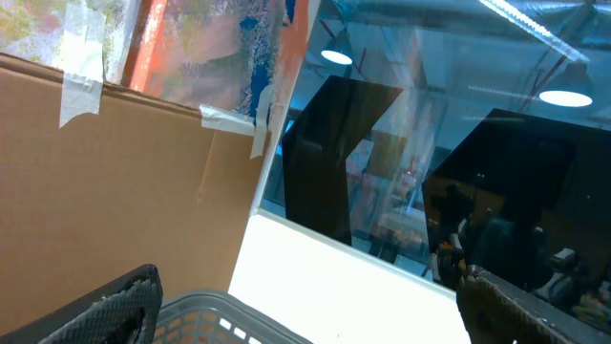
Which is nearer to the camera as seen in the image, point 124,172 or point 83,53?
point 83,53

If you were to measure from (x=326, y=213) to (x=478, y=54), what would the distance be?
509 mm

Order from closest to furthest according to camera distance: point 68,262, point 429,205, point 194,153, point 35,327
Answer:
point 35,327, point 68,262, point 194,153, point 429,205

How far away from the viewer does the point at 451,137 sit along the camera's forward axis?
70.2 centimetres

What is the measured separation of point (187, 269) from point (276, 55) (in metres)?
0.544

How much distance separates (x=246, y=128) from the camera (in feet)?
2.422

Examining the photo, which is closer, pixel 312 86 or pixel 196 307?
pixel 196 307

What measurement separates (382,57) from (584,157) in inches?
18.45

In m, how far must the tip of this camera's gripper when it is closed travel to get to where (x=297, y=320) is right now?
0.806

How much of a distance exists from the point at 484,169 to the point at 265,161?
0.532 meters

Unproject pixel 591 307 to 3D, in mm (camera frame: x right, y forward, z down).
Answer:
(564, 611, 267)

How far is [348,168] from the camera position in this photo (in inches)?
31.28

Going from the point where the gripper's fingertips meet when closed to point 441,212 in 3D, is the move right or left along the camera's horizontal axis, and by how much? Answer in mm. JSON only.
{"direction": "right", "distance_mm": 309}

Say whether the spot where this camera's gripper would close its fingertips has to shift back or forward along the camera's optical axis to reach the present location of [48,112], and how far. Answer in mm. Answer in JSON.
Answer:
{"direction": "forward", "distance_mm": 296}

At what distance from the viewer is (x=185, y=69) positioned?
553 millimetres

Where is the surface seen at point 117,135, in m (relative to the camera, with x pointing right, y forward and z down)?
(-0.294, 0.476, -0.058)

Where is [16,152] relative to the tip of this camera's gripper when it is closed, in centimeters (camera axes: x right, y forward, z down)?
(-35.4, 27.9, -5.8)

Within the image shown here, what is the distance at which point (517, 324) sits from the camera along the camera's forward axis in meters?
0.067

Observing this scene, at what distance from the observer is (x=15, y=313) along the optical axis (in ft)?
1.407

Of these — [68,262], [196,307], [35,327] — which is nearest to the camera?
[35,327]

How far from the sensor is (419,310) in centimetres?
71.8

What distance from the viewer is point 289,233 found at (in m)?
0.835

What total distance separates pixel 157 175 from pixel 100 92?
6.75 inches

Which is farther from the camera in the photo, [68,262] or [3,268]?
[68,262]

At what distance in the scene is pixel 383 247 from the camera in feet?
2.501

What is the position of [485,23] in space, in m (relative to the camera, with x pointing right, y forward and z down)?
(0.384, 0.663, -0.323)

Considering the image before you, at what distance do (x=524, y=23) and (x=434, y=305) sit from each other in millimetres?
638
